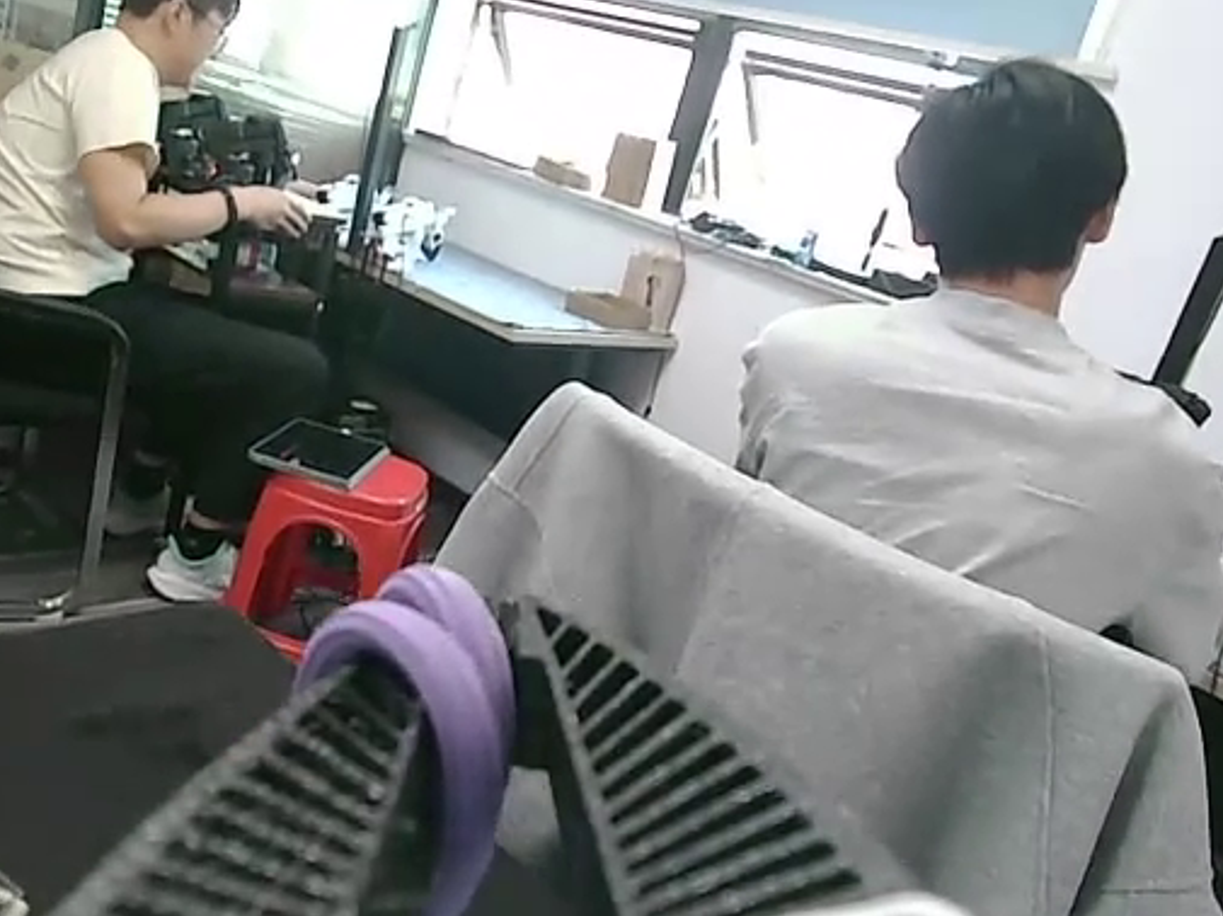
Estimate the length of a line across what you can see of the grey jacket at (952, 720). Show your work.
True size: about 53.8 cm
Edges: (532, 419), (1217, 910)
Size in pixels = sqrt((1217 - 532)^2 + (910 - 419)^2) = 843 px
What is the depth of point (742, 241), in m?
2.484
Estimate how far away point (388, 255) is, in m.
2.642
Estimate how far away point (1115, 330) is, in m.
1.891
